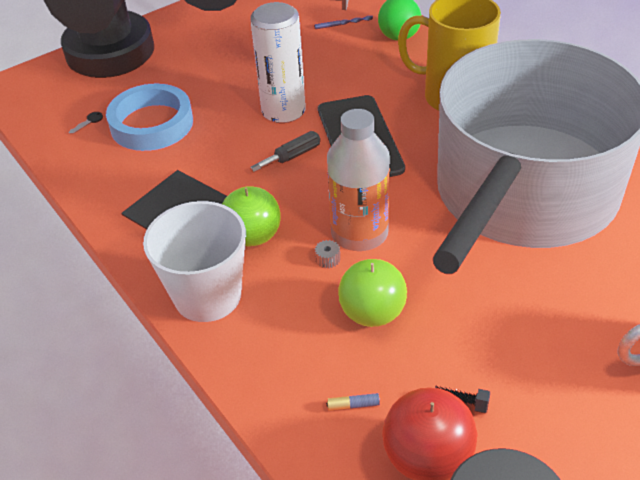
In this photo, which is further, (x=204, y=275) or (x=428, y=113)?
(x=428, y=113)

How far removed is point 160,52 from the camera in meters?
1.118

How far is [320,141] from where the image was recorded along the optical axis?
38.25 inches

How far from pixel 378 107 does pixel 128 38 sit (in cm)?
34.1

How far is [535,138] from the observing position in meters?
0.950

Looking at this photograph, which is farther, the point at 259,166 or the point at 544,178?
the point at 259,166

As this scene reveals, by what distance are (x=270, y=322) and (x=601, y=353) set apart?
30.0 cm

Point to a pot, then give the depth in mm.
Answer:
[539,122], 960 mm

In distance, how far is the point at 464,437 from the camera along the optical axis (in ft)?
2.068

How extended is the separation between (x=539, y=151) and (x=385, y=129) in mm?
174

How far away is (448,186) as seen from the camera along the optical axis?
0.861m

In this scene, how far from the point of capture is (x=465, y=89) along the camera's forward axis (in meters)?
0.904

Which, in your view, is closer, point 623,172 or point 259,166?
point 623,172

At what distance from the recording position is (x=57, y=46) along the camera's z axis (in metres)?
2.398

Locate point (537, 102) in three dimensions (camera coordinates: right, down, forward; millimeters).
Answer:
(244, -154, 942)

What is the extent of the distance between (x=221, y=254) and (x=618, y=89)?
1.442ft

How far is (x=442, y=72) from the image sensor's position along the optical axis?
960 mm

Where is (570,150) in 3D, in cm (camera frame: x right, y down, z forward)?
(27.8, -9.9, 93.3)
